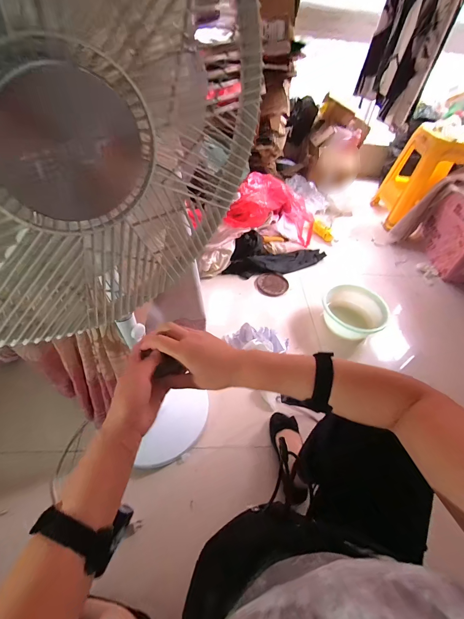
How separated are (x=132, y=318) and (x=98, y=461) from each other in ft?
0.92

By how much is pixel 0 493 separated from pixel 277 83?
83.34 inches

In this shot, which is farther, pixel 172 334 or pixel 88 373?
pixel 88 373

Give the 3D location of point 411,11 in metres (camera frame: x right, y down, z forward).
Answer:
(0.775, -1.287, 1.235)

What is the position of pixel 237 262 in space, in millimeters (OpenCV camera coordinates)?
(27, -217, 1309)

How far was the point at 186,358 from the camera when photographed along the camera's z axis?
1.278 feet

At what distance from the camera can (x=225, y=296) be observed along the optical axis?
50.54 inches

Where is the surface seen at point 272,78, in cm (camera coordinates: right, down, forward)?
(19.5, -111.1, 137.8)

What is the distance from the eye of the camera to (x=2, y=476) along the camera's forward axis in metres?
1.07

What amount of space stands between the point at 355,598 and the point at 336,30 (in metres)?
2.03

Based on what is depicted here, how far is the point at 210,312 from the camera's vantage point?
1.25m

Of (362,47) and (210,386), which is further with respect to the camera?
(362,47)

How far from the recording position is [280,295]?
4.248ft

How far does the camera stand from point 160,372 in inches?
16.13

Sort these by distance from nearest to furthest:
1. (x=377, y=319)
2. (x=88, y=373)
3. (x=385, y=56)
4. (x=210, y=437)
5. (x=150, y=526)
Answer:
1. (x=88, y=373)
2. (x=150, y=526)
3. (x=210, y=437)
4. (x=377, y=319)
5. (x=385, y=56)

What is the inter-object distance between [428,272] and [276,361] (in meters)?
1.42

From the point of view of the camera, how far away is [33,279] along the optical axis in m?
0.24

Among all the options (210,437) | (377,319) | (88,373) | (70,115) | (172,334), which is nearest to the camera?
(70,115)

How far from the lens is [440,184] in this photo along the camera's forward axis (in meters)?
1.40

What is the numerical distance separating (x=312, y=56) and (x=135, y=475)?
6.663ft

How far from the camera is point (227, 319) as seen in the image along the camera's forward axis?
4.054ft

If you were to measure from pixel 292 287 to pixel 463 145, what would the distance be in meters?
1.07
